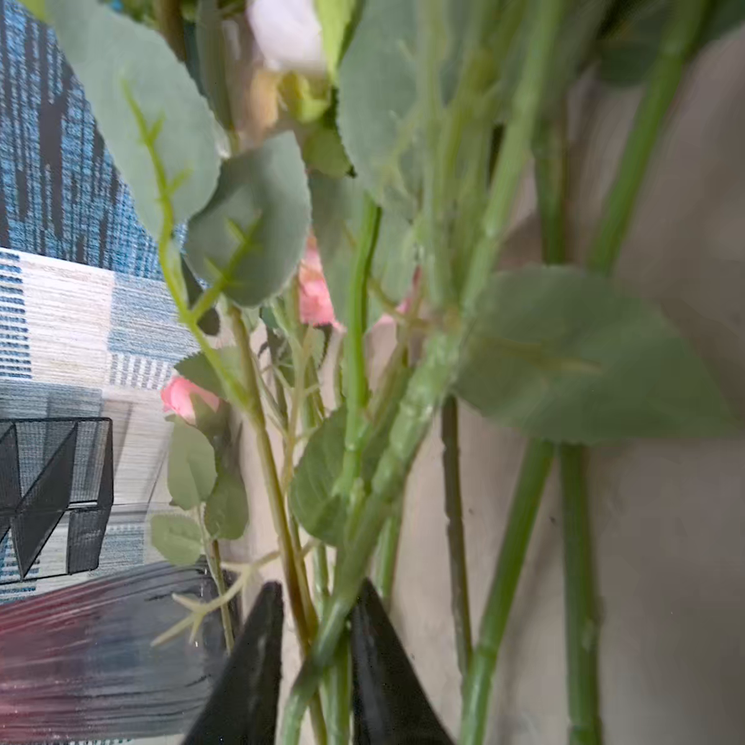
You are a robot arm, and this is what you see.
To turn away from the vase at column 47, row 668, should the wrist camera pan left or right?
Answer:
right
Using a camera frame where z increases straight out from the lens, is the z value of the pink rose at column 180, row 399 smaller than that of the stem at column 536, row 467?
Answer:
no
Which way do you tap the vase at column 47, row 668, left or right in this view, to close the gap between it and the stem at column 536, row 467?
Answer:
right
Asked to hand over the left-hand one of the two as seen in the picture, which would you give, the pink rose at column 180, row 399 or the stem at column 536, row 467?
Answer:
the pink rose
If the stem at column 536, row 467 were picked up and set down right beside the vase at column 47, row 668, would it have moved mostly toward the camera or away from the camera?
Answer:
away from the camera
Would the pink rose at column 180, row 399 survive a crop that discards the left half of the image?
Answer:
no
